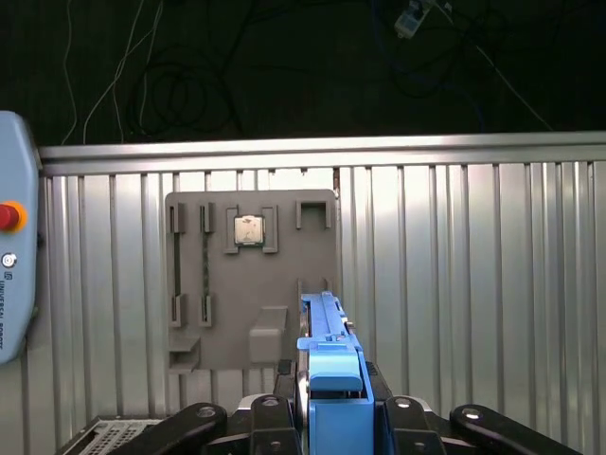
Question: Can you tell how far the spot at pixel (283, 253) is from the camera (inches)? Return JSON.
Answer: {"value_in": 18.0}

Question: Is the spot at pixel (530, 336) less than 10 inches from the camera? Return JSON.
Answer: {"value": false}

Question: From the camera, how far is the spot at pixel (102, 396) (inches)? Return JSON.
Answer: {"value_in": 18.4}

Question: Report the depth value at the spot at pixel (517, 276). I need it in inches. Return JSON.
Answer: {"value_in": 18.4}

